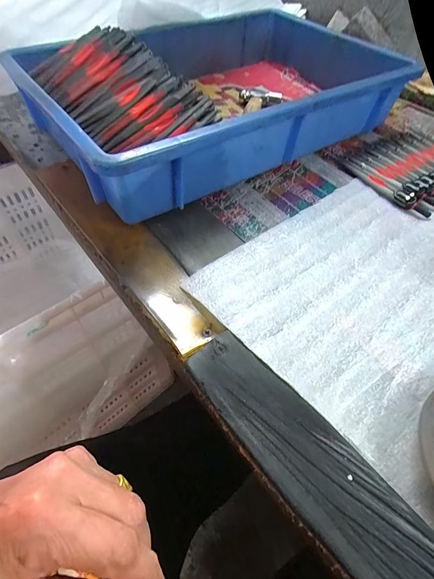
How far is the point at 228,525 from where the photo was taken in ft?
2.26

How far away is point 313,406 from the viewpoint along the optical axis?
0.20 metres

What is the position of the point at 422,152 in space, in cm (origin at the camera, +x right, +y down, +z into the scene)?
(25.6, -17.0, 40.5)

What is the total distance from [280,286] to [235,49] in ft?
1.50

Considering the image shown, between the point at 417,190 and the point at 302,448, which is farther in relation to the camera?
the point at 417,190

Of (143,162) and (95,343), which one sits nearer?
(143,162)

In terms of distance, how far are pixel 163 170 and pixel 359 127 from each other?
0.30m

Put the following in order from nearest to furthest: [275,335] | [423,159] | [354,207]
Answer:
[275,335], [354,207], [423,159]

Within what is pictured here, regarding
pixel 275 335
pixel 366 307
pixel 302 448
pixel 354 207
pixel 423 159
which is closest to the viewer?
pixel 302 448

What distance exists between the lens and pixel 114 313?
0.47 m

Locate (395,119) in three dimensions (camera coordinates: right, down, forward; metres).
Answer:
(0.259, -0.247, 0.474)

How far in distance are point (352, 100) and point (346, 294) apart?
9.20 inches

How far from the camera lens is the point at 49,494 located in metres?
0.14

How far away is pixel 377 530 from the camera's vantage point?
16.7 centimetres

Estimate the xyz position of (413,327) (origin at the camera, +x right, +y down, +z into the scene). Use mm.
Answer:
(152, 30, 249)

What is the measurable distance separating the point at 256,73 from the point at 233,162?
324 millimetres

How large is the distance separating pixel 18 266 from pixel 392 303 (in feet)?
2.26

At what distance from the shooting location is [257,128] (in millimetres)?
302

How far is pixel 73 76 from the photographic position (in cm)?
33.8

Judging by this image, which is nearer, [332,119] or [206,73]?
[332,119]

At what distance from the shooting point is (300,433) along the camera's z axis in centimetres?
19.7

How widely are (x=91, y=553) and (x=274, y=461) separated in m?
0.10

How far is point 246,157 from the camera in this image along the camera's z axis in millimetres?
330
